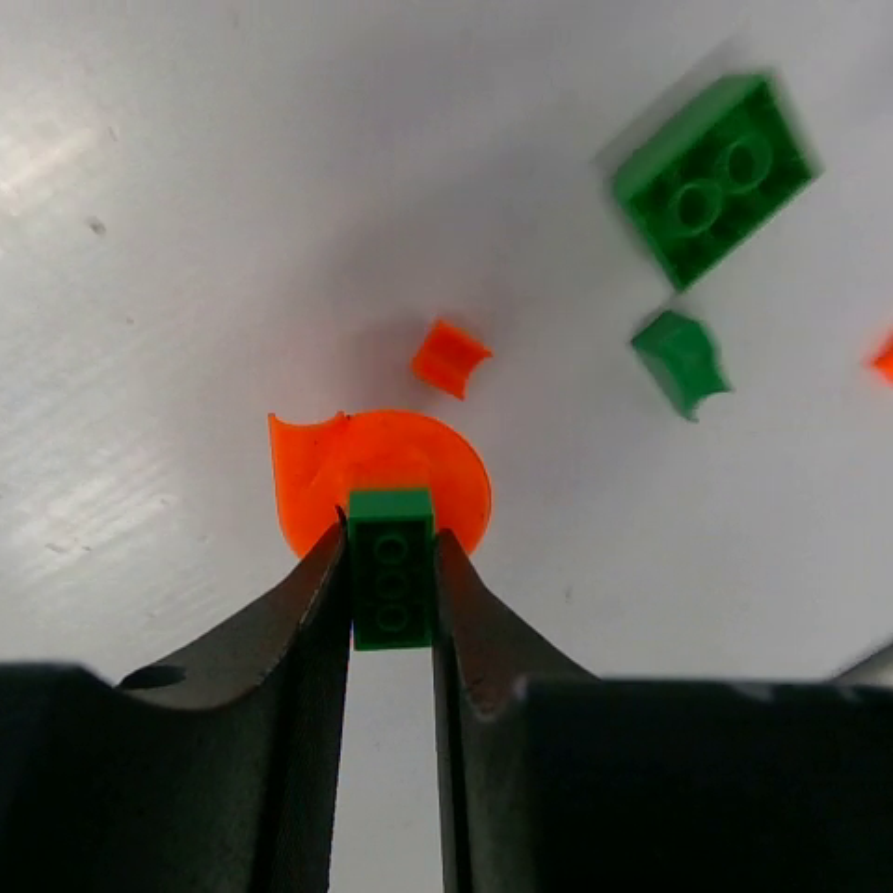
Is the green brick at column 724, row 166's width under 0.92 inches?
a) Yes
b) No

b

